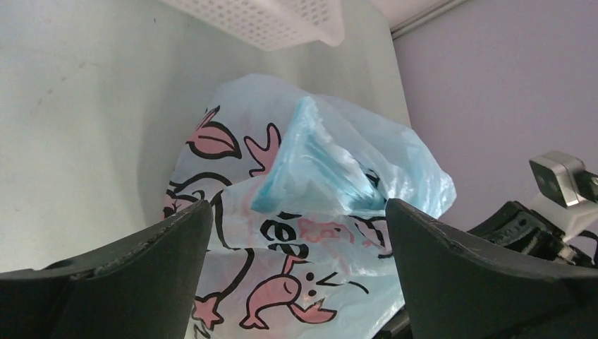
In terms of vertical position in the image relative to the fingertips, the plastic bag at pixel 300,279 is further down.
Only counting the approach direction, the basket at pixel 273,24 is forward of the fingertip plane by 25.9cm.
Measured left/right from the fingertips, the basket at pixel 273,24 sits 2.9cm left.
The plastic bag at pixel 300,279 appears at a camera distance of 19.7cm.
